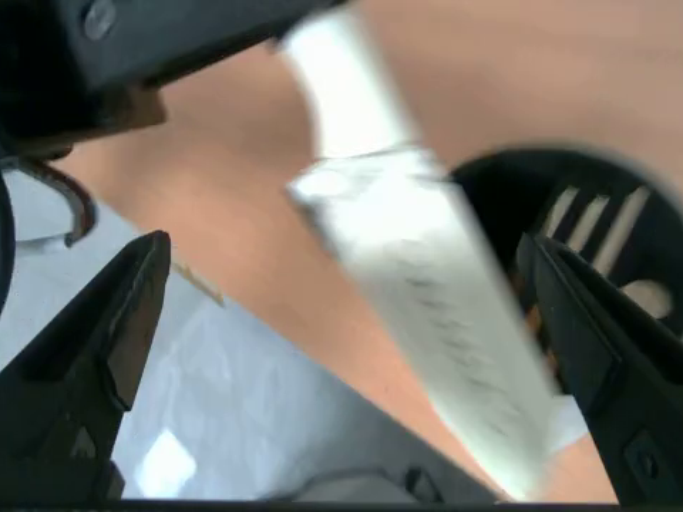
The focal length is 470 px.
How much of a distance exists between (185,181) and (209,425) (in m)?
0.985

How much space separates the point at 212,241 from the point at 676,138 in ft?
1.713

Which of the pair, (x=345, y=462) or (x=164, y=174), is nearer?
(x=164, y=174)

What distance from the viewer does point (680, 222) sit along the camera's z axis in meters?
0.239

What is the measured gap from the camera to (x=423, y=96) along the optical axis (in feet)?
2.023

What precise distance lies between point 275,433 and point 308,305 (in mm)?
949

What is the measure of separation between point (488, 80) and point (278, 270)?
14.22 inches

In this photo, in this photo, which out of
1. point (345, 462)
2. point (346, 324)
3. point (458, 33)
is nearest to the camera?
point (346, 324)

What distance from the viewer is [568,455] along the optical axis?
1.217ft

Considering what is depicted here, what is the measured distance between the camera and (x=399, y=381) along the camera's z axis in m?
0.435

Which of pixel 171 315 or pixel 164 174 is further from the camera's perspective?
pixel 171 315

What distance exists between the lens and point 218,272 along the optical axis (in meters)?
0.556

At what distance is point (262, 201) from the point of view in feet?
1.951

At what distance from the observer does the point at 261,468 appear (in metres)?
1.287

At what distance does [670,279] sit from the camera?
0.228m

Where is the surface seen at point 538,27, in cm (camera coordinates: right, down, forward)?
(26.0, -30.3, 62.9)

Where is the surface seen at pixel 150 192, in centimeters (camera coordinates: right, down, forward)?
(-28.0, -9.2, 66.2)

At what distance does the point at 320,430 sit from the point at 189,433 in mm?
431

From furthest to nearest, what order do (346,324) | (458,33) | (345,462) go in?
(345,462), (458,33), (346,324)

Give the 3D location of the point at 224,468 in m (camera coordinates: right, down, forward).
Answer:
(-0.340, 0.615, 1.321)

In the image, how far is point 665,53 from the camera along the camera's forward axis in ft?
1.825

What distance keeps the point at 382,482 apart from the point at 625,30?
105.9 cm

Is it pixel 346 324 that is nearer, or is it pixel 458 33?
pixel 346 324
